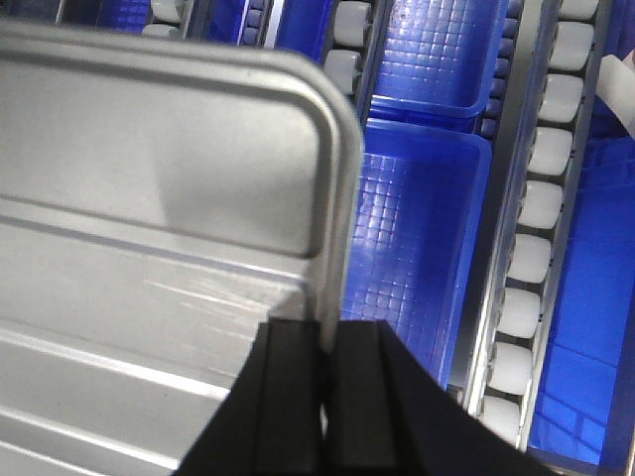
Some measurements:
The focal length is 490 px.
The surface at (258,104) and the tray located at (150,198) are 0.05 m apart.
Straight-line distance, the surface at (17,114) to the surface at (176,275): 0.07 m.
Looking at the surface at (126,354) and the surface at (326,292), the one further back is the surface at (126,354).
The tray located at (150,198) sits 0.15 m from the camera.
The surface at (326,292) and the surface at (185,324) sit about 0.06 m from each other.
